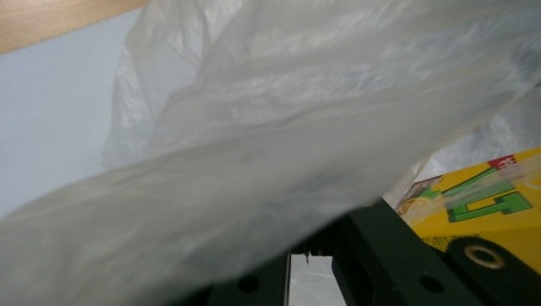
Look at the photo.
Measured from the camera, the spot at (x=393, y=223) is 63 mm away.
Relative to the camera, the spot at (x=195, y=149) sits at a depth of 175 mm.
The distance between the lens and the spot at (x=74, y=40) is 161 mm.
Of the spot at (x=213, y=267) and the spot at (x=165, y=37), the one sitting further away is the spot at (x=165, y=37).
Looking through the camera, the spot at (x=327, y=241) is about 80 mm away.
